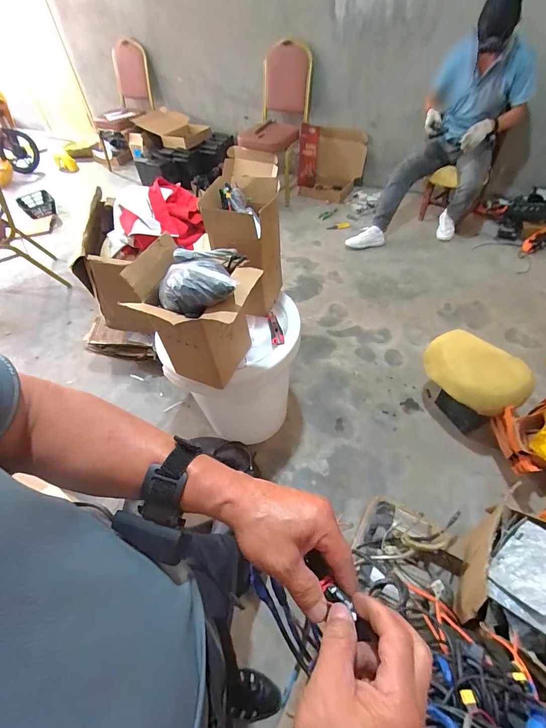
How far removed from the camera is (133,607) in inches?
9.73

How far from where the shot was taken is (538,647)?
76.5 cm

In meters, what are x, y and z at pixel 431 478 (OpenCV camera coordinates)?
(0.586, 0.423, 1.293)

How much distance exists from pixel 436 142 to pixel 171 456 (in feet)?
7.69

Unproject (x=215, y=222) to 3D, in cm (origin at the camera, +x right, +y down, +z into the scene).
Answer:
(-15.2, -37.3, 92.6)

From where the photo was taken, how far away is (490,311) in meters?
1.80

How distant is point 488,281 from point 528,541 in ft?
5.01

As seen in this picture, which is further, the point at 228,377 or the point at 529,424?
the point at 529,424

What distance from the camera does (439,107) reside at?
1.92m

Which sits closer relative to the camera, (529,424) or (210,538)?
(210,538)

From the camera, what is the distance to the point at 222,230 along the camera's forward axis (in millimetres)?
944

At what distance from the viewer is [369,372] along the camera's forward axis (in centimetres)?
162.1

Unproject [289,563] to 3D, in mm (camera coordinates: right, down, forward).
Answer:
(14, 160, 281)

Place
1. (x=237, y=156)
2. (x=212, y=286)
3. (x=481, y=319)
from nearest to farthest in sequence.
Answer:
(x=212, y=286) → (x=481, y=319) → (x=237, y=156)

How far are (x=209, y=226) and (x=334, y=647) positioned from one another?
919mm

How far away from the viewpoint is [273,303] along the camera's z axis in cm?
114.8

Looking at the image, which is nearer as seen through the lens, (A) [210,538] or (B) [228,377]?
(A) [210,538]

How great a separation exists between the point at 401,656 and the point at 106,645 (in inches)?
7.75

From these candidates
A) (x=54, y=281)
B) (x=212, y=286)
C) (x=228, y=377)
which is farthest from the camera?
(x=54, y=281)

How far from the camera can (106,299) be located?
1376 millimetres

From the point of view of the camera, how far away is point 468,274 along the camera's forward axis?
1.95 m

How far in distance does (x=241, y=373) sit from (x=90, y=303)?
139.2 cm

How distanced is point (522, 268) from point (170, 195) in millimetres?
1872
